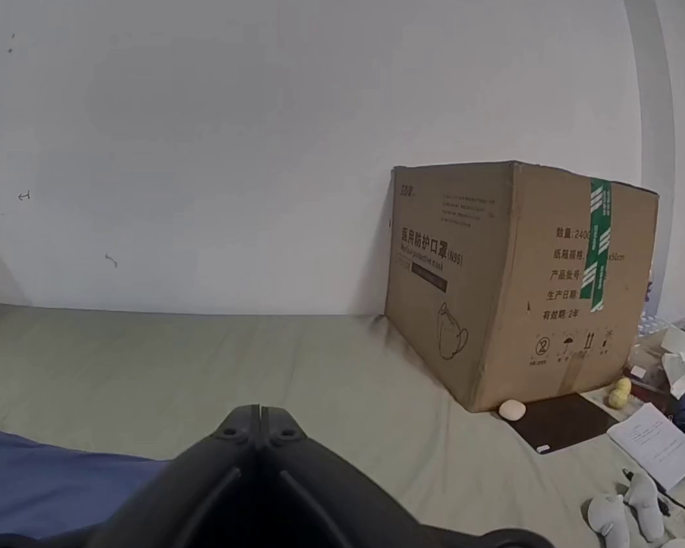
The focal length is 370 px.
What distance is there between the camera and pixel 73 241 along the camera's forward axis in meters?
0.987

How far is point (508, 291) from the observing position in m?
0.670

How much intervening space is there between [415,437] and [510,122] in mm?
1154

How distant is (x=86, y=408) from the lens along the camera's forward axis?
550 millimetres

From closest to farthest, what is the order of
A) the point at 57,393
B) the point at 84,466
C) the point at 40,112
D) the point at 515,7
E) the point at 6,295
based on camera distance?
1. the point at 84,466
2. the point at 57,393
3. the point at 40,112
4. the point at 6,295
5. the point at 515,7

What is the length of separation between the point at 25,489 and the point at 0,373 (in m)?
0.413

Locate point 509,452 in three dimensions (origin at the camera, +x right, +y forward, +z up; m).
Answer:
(0.315, 0.590, -0.316)

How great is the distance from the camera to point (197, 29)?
3.044 feet

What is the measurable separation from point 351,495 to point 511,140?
1.456 metres

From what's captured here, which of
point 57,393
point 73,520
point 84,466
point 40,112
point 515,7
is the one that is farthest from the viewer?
point 515,7

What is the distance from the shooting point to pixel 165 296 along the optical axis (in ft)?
3.633

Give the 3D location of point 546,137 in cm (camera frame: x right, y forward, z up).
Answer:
(83.7, 129.2, 51.4)

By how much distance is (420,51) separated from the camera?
1113 millimetres

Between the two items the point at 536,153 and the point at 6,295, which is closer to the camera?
the point at 6,295

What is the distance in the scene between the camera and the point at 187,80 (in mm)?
964

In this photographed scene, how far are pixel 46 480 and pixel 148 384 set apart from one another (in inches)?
13.08

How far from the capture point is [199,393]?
2.252ft

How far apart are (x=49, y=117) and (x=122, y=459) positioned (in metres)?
1.100

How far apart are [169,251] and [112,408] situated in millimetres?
622

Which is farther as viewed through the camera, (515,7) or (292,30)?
(515,7)

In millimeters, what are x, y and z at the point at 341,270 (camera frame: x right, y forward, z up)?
(-3, 1232, 12)

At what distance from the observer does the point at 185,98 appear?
97.7 centimetres

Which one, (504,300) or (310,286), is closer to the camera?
(504,300)
